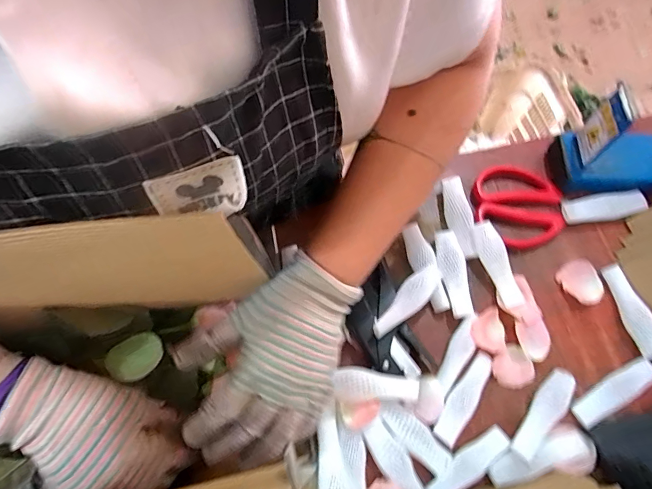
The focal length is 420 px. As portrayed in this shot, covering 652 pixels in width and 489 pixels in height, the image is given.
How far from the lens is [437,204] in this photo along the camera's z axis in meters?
0.449

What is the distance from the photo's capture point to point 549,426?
14.17 inches

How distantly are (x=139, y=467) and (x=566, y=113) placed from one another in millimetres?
1175

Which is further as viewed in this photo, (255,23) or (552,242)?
(552,242)

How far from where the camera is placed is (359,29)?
20.2 centimetres

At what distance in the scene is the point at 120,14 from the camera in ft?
0.508

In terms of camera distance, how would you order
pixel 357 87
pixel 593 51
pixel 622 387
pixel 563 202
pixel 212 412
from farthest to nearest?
pixel 593 51 → pixel 563 202 → pixel 622 387 → pixel 212 412 → pixel 357 87

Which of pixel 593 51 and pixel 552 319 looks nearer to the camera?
pixel 552 319

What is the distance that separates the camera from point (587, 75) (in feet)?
4.936

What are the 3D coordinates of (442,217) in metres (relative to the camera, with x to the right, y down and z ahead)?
(0.127, -0.029, 0.445)

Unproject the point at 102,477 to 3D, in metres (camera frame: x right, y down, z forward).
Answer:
(-0.145, 0.152, 0.276)

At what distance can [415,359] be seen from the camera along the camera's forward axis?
375 mm

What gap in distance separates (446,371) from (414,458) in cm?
8.0

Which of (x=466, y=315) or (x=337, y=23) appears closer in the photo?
(x=337, y=23)

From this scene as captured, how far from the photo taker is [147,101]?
6.53 inches

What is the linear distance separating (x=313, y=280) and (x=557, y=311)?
0.270 m

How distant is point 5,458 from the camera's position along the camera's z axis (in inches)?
11.99

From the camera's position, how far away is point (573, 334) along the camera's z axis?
40.0cm

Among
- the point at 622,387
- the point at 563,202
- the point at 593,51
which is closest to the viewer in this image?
the point at 622,387

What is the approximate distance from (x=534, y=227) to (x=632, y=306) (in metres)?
0.118

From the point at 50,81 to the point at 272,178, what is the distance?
0.108m

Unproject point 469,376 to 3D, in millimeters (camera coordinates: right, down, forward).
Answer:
(135, 123, 378)

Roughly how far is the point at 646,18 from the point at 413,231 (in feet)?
6.057
